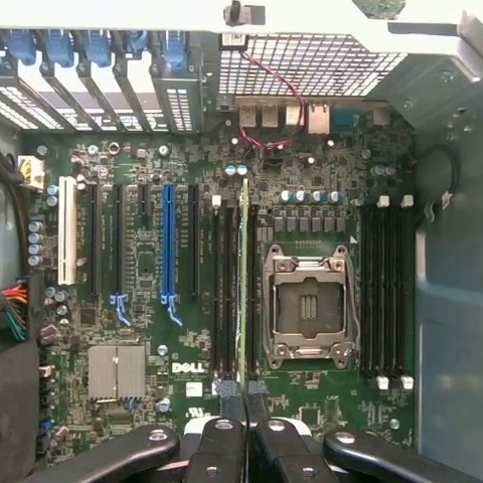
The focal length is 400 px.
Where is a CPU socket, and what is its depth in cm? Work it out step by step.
Pixel: (308, 317)
Endpoints: (309, 257), (309, 358)
Apparent size = 358 - 257 = 101 px
Real size ≈ 8.4 cm
Depth = focal length * real size / apparent size = 400 * 8.4 / 101 = 33.3 cm
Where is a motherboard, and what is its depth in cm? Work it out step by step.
Pixel: (205, 261)
Endpoints: (47, 297), (411, 278)
Apparent size = sqrt((411 - 47)^2 + (297 - 278)^2) = 364 px
Real size ≈ 30.2 cm
Depth = focal length * real size / apparent size = 400 * 30.2 / 364 = 33.2 cm
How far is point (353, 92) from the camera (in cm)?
28.9
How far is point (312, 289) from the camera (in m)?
0.33
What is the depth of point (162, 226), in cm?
32.8
